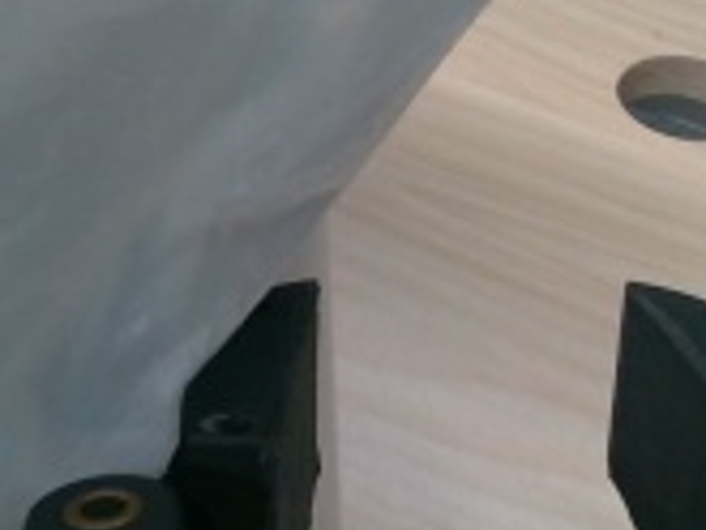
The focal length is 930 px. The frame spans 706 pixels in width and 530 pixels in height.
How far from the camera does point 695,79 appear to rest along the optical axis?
350mm

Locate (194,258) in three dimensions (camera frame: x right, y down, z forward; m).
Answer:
(-0.015, -0.001, 0.091)

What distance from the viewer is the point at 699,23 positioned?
363 millimetres

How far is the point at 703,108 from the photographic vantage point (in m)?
0.34

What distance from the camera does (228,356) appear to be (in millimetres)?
85

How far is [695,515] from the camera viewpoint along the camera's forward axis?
79 mm

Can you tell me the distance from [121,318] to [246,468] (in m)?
0.03

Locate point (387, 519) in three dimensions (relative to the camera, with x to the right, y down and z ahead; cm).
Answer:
(0.8, 6.2, 22.5)

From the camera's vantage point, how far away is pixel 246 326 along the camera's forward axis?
0.09 metres

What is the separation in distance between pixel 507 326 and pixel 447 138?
84 millimetres

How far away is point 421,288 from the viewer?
27.5 centimetres

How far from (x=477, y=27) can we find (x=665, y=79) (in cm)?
7.5

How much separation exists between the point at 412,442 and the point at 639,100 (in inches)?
7.07

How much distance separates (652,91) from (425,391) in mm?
171

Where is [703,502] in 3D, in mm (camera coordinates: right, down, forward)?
(30, 20, 77)

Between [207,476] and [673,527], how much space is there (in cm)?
4.3

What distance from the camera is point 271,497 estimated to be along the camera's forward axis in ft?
0.23

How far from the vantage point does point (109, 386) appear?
0.298 ft
